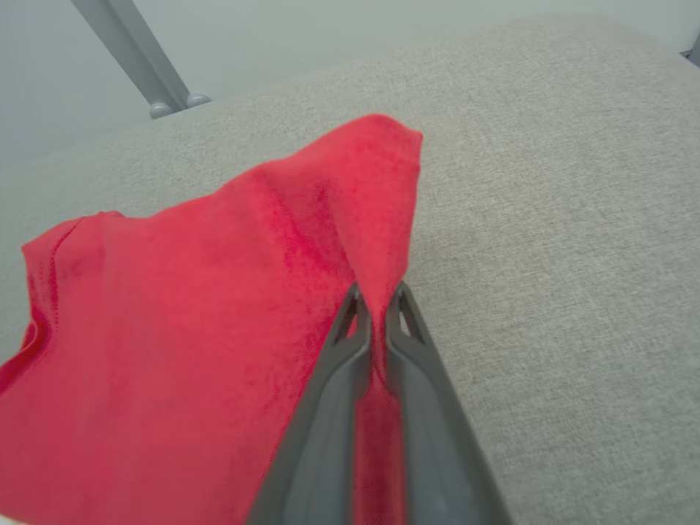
**Question:** I need to know: is the spot at (602,120) nearer the camera than the spot at (296,89) is? Answer yes or no.
**Answer:** yes

**Question:** Estimate depth: the spot at (561,431). Answer in cm. Digits only.
**Answer:** 13.5

**Question:** How far off is the spot at (128,63) from whoever took this picture in cm? Digits only.
**Answer:** 55.0

**Question:** Depth to the spot at (427,31), please. Answer in cm. Digits only.
**Answer:** 56.1

